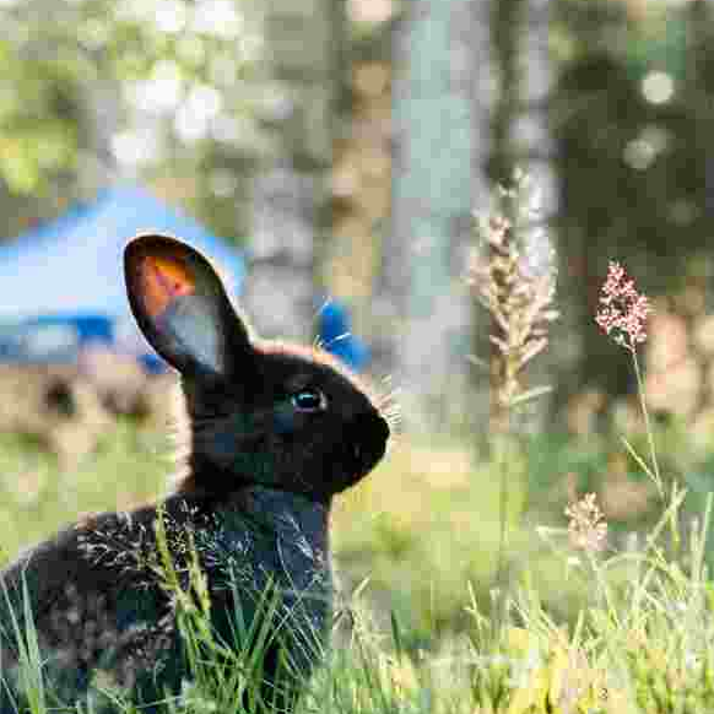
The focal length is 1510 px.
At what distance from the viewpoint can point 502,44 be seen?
26833mm

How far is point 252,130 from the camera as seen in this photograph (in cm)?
1106

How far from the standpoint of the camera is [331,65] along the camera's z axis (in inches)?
451

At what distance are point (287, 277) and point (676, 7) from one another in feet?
67.4

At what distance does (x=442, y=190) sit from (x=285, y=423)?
23.1 feet

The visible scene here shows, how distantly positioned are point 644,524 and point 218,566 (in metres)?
3.29

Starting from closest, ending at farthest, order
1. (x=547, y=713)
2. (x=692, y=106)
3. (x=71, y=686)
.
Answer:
(x=547, y=713) < (x=71, y=686) < (x=692, y=106)

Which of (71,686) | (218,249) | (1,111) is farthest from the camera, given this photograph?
(218,249)

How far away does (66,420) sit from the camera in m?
10.1

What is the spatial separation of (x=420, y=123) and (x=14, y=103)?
281 cm

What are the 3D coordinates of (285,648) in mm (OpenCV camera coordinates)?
(-148, 602, 3079)

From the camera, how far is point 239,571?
3.35 m

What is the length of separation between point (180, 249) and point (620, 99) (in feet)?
78.4

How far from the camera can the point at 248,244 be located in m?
11.1

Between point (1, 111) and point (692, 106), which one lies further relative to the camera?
point (692, 106)

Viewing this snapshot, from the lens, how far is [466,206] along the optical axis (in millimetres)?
10628

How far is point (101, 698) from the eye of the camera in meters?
3.14

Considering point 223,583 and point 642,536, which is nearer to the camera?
point 223,583

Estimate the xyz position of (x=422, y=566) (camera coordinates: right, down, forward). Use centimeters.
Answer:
(27, 86, 619)

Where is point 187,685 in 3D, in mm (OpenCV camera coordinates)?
(-309, 597, 2702)

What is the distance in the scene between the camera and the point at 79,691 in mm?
3200

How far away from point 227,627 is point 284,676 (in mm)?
224

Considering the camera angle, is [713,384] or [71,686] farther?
[713,384]
